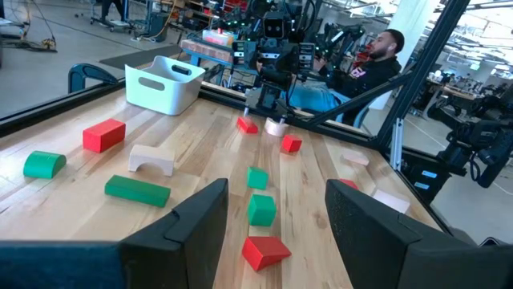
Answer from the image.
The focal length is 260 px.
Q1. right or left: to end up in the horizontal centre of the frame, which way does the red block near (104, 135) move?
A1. Right.

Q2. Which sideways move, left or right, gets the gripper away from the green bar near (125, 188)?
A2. Right.

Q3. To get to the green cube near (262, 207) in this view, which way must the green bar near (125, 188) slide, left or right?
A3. Right.

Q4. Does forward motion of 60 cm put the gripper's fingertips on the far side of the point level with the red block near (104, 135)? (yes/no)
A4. Yes.

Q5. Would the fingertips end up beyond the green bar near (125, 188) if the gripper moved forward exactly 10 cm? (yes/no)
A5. No.

